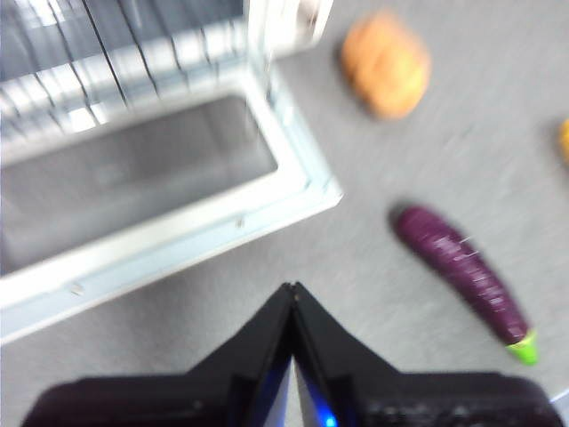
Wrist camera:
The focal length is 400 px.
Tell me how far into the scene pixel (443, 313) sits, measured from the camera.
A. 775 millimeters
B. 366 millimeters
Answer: B.
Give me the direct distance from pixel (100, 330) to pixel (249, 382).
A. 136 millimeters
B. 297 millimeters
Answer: B.
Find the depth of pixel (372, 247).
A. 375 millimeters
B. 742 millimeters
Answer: A.
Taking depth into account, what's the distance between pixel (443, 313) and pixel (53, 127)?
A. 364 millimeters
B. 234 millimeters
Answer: A.
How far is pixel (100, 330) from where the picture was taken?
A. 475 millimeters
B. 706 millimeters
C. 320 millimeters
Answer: C.
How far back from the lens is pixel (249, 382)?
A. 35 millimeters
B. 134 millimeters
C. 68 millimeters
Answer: C.
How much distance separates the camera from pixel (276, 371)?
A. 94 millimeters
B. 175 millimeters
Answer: A.
